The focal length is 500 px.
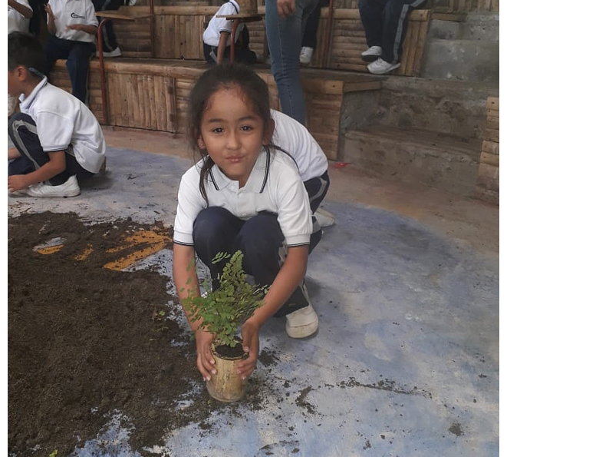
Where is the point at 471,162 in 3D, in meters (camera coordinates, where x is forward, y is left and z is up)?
(1.72, -0.54, 0.22)

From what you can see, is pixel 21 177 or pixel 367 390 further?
pixel 21 177

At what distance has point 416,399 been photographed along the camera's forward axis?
0.88 meters

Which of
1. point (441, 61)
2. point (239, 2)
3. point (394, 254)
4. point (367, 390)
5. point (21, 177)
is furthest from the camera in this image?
point (441, 61)

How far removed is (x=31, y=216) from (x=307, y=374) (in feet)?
3.84

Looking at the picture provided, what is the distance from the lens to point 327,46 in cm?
192

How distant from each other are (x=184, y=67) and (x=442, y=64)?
4.59 ft

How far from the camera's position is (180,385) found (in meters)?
0.87

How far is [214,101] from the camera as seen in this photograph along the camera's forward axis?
0.74m

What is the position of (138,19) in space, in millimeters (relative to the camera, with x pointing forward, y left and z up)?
(1250, 423, 533)

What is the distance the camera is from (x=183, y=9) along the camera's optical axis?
117cm

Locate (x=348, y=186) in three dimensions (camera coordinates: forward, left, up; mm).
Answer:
(1678, -143, 138)

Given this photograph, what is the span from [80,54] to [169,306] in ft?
2.65

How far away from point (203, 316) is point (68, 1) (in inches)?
54.3

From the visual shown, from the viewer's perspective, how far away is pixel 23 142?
1.73 meters

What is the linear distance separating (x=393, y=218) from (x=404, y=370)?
2.07ft

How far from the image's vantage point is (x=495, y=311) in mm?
1146

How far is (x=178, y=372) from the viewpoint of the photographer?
0.90m

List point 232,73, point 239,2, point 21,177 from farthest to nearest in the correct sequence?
point 21,177, point 239,2, point 232,73

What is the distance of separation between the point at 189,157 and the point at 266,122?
0.33 m

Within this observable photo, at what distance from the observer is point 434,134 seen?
1.90m

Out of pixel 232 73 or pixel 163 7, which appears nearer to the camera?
pixel 232 73

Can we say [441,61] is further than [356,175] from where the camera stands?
Yes
